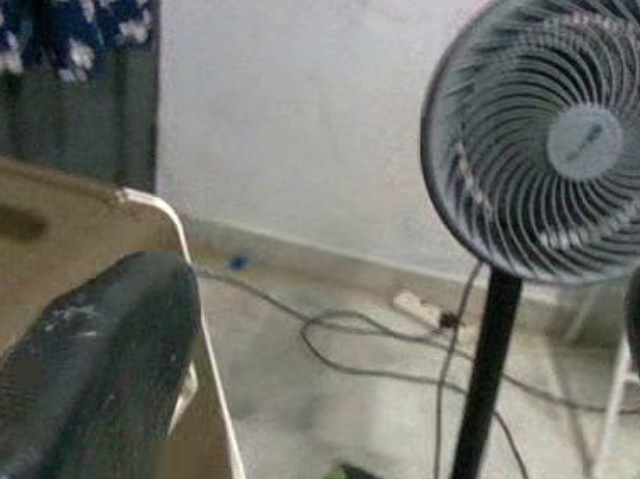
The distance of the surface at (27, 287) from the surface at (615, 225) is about 19 in.
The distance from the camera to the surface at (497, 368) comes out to 30 in.
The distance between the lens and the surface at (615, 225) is 23 in.
